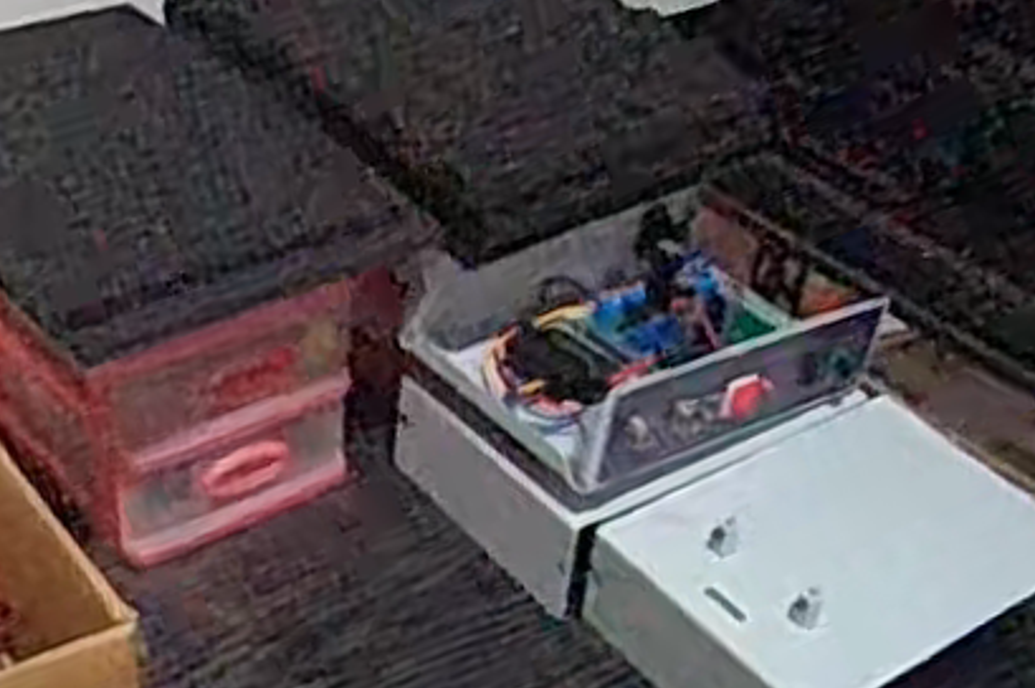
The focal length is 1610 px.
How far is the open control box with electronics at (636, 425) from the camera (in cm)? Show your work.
Opposite edges: (519, 584), (880, 302)
Real span ≈ 23.6 cm
Apparent span = sqrt((880 - 519)^2 + (584 - 302)^2) = 458 px
Depth = focal length * real span / apparent span = 1610 * 23.6 / 458 = 83.0 cm
